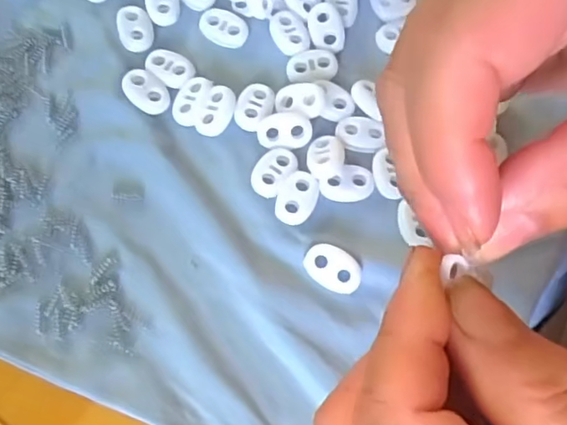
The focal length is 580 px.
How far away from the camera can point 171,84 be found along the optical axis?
0.25 m

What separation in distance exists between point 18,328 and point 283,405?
0.10 m

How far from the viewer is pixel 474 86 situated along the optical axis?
10.8cm

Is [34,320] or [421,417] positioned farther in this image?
[34,320]

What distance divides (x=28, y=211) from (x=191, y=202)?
0.214 ft

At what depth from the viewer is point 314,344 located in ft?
0.69

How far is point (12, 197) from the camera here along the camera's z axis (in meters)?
0.23

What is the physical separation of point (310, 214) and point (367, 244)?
25 millimetres

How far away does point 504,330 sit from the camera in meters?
0.13

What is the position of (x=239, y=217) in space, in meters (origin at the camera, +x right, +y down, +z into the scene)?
(-0.017, 0.002, 0.229)

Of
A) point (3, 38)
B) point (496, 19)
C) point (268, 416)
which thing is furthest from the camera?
point (3, 38)

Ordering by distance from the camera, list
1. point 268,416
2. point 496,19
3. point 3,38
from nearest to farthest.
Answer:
point 496,19 < point 268,416 < point 3,38

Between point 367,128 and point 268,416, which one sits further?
point 367,128

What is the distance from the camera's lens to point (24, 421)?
204mm

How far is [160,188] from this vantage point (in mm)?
234

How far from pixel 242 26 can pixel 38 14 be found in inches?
3.70

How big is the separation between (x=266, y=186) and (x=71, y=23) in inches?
4.75

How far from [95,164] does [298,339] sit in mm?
108

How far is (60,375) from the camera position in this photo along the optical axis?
0.681 ft

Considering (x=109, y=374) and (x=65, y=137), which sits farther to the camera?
(x=65, y=137)

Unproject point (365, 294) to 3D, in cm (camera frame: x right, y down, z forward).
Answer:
(3.1, 3.1, 22.1)

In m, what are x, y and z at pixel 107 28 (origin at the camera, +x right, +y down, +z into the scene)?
(-0.078, -0.082, 0.258)

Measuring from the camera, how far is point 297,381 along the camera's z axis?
0.21m
